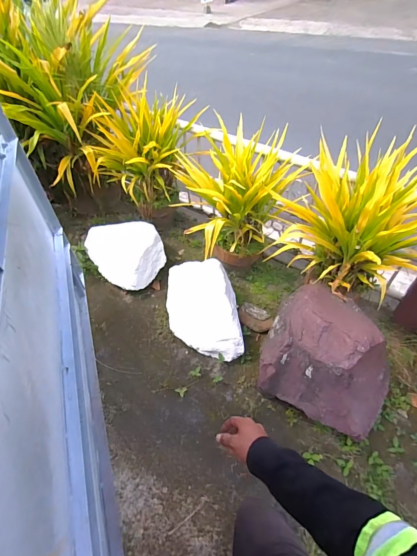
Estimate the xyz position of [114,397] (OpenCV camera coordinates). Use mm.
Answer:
(-469, 598, 1567)

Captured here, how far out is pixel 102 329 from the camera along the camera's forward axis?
185.3 centimetres

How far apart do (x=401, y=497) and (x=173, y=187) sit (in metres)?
2.09

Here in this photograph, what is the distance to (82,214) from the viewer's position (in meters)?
2.50

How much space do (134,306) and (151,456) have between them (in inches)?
33.88

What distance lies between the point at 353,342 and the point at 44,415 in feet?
3.63

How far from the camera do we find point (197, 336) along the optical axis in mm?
1754

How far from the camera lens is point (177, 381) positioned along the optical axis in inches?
64.15

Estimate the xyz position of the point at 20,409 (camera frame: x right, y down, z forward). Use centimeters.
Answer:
(-25.2, 17.6, 42.2)

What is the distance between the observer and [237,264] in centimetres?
205.3

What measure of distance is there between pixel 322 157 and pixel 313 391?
1030mm

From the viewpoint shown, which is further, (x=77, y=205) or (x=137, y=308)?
(x=77, y=205)

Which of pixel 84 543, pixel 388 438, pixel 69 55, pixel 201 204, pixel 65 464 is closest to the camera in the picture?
pixel 84 543

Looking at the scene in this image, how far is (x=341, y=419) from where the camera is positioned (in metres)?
1.26

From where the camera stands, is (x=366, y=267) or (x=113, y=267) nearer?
(x=366, y=267)

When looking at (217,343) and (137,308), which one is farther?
(137,308)

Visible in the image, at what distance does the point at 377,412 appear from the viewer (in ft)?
4.60

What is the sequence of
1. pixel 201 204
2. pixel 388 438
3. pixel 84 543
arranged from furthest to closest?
1. pixel 201 204
2. pixel 388 438
3. pixel 84 543

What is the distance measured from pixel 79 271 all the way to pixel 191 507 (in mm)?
1046

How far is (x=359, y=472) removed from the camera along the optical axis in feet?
4.39

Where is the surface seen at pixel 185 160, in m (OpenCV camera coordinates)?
(-0.130, -0.660, 1.766)

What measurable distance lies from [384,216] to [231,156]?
32.45 inches

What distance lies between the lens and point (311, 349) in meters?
1.33
